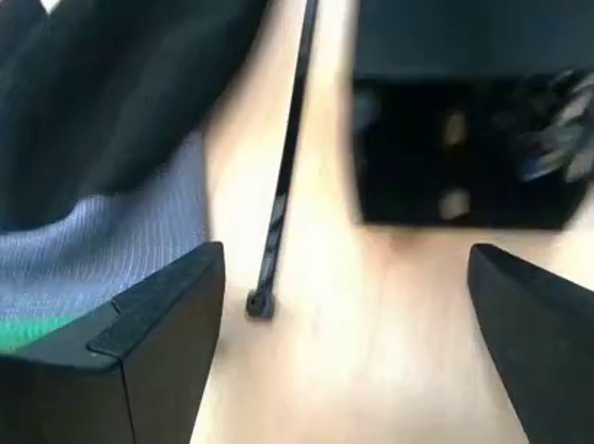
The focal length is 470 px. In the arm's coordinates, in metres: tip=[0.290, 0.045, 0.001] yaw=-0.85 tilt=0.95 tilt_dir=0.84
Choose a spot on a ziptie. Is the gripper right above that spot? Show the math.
Ziptie: at (283, 198)
Spot straight below the gripper: (355, 276)
Gap right in the image ~ -0.019 m
Gap up in the image ~ 0.024 m
Image right, in the arm's axes = (cos(yaw), sin(yaw)) = (cos(-0.85), sin(-0.85)) = (0.660, -0.751)
Image up, in the arm's axes = (-sin(yaw), cos(yaw)) = (0.751, 0.660)
Move = gap right * image right + gap up * image up = -0.019 * (0.660, -0.751) + 0.024 * (0.751, 0.660) = (0.005, 0.030) m
Goal = tip + move = (0.290, 0.045) + (0.005, 0.030) = (0.295, 0.075) m
Distance to move = sqrt(0.005**2 + 0.030**2) = 0.030 m
Lined up (within 0.02 m)? 0.030 >= 0.02, so no
